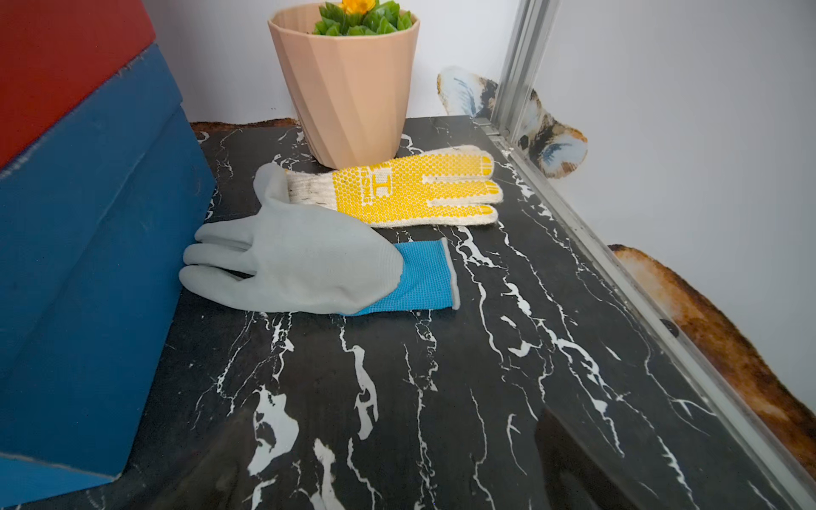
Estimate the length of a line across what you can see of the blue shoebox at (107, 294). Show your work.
Real size: about 20.0 cm
Edges: (107, 81), (107, 482)
Apparent size = 482 - 81 = 401 px
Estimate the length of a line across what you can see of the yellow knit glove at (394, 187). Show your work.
Real size: about 6.5 cm
Edges: (392, 159), (397, 226)
Apparent size = sqrt((397 - 392)^2 + (226 - 159)^2) = 67 px
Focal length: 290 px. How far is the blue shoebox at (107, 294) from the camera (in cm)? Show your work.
Distance = focal length * real size / apparent size = 290 * 20.0 / 401 = 14.5 cm
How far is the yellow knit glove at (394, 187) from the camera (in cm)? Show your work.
Distance = focal length * real size / apparent size = 290 * 6.5 / 67 = 28.1 cm
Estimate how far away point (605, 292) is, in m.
0.228
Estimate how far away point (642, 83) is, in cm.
27.2
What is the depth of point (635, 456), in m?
0.158
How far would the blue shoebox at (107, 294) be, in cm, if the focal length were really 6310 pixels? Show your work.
Distance = focal length * real size / apparent size = 6310 * 20.0 / 401 = 314.7 cm
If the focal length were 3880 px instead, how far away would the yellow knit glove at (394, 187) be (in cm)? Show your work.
Distance = focal length * real size / apparent size = 3880 * 6.5 / 67 = 376.4 cm
